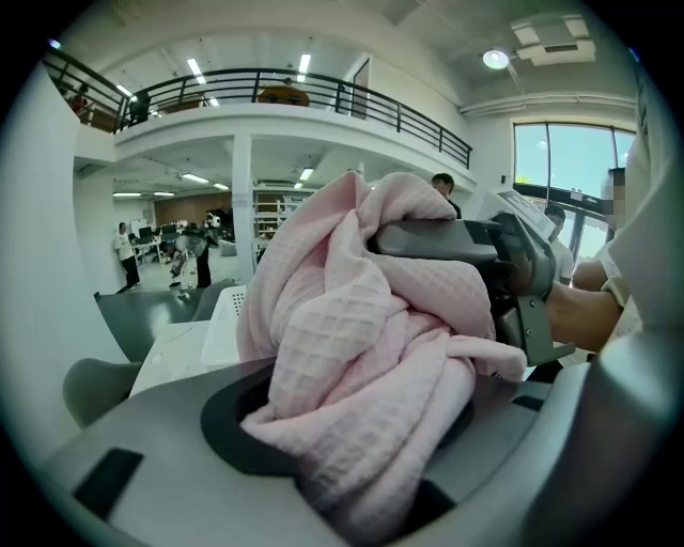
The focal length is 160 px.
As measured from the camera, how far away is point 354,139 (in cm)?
219.8

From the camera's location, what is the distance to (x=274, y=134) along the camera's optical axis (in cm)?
179.5

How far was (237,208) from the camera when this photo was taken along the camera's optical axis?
2028 mm

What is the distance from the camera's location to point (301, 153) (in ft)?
10.365

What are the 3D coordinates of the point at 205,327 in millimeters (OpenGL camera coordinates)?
(-614, -240, -594)

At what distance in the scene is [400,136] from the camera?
2.346 metres

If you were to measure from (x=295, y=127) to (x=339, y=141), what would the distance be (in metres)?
0.710

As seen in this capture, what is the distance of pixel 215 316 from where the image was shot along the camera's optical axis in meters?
0.379

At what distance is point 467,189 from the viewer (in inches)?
137.87

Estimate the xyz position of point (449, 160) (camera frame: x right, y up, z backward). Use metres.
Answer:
(2.603, 2.737, -2.958)

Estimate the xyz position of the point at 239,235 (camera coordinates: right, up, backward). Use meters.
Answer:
(-1.511, 0.595, -2.176)

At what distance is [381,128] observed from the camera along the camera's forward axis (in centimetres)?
218.5

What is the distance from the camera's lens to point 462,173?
317.9 centimetres
